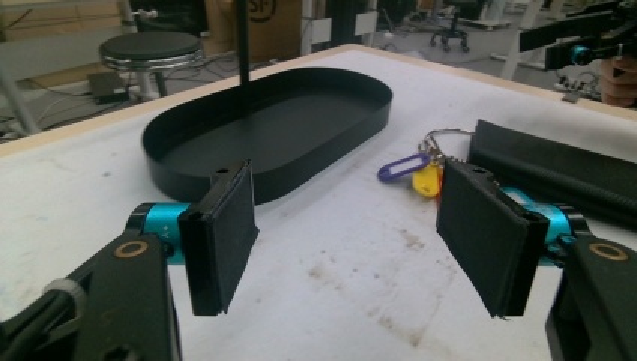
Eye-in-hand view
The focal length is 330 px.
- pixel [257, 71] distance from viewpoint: 55.9 centimetres
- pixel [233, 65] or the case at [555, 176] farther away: pixel [233, 65]
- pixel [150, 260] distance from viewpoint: 6.4 centimetres
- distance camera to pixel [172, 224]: 8.0 centimetres
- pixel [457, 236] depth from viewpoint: 9.8 centimetres
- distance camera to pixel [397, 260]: 21.6 centimetres
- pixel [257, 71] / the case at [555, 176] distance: 45.7 centimetres
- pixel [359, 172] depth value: 29.9 centimetres
